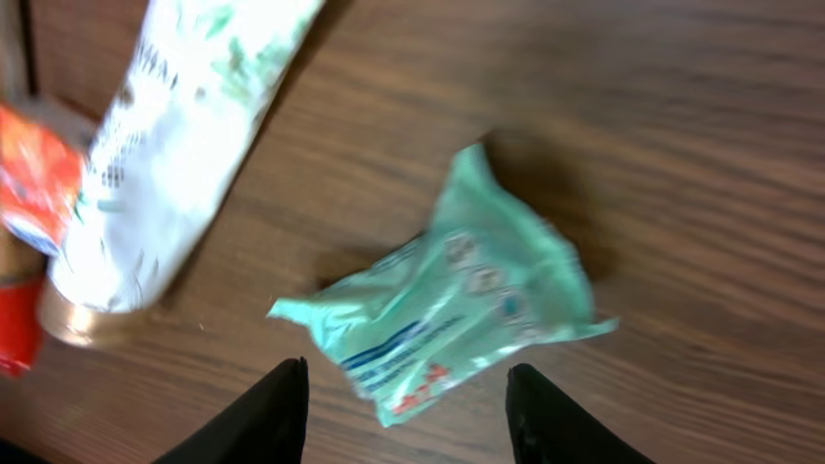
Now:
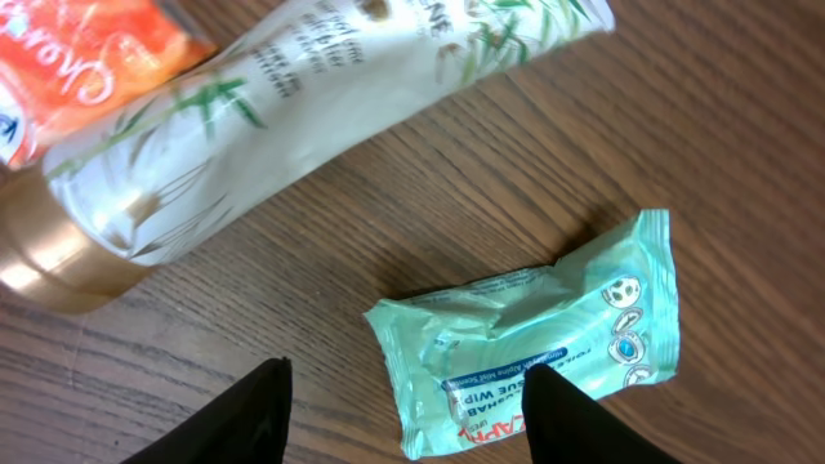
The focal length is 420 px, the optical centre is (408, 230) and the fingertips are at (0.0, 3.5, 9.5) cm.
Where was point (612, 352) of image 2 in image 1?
[491, 314]
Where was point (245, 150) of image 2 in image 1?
[125, 225]
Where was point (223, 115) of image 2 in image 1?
[89, 214]
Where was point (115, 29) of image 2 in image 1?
[55, 177]
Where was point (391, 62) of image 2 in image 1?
[168, 128]
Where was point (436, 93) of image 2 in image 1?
[240, 122]
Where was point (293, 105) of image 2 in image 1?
[130, 188]
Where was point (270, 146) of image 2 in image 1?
[146, 214]
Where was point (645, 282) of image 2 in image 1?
[483, 233]
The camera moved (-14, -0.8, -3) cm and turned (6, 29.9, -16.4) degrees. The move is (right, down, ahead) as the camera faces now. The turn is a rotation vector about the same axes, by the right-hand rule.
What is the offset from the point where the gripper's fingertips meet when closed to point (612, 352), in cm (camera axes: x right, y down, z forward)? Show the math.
In image 1: (491, 314)
Lens distortion: small
With the camera's turn undone = (491, 314) rotated by (-6, -29.9, 16.4) degrees = (230, 355)
Shift in x = 230 - 612 = -382 px
Pixels from centre = 230 - 408 = -178 px
Depth = (focal length · move right - pixels from centre · move ahead) / shift = (420 · (-14) - (-178) · (-3)) / (-382) = (-5880 - 534) / (-382) = -6414 / (-382) = 16.8 cm
Right of the camera = (x - centre x) · depth / focal length = (612 - 408) · 16.8 / 420 = 8.2 cm
Down from the camera = (y - centre y) · depth / focal length = (352 - 230) · 16.8 / 420 = 4.9 cm
Offset = (right, down, depth) - fingertips = (8.2, 4.9, 16.8) - (0.0, 3.5, 9.5) = (8.2, 1.4, 7.3) cm
Is that point where the fingertips would close? no
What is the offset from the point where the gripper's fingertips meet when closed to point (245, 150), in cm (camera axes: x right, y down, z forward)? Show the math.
In image 1: (125, 225)
Lens distortion: small
With the camera's turn undone = (125, 225) rotated by (-6, -29.9, 16.4) degrees = (-411, 87)
Shift in x = -411 - 245 = -656 px
Pixels from centre = -411 - 408 = -819 px
Depth = (focal length · move right - pixels from centre · move ahead) / shift = (420 · (-14) - (-819) · (-3)) / (-656) = (-5880 - 2457) / (-656) = -8337 / (-656) = 12.7 cm
Right of the camera = (x - centre x) · depth / focal length = (245 - 408) · 12.7 / 420 = -4.9 cm
Down from the camera = (y - centre y) · depth / focal length = (150 - 230) · 12.7 / 420 = -2.4 cm
Offset = (right, down, depth) - fingertips = (-4.9, -2.4, 12.7) - (0.0, 3.5, 9.5) = (-4.9, -5.9, 3.2) cm
Is that point where the fingertips would close? no
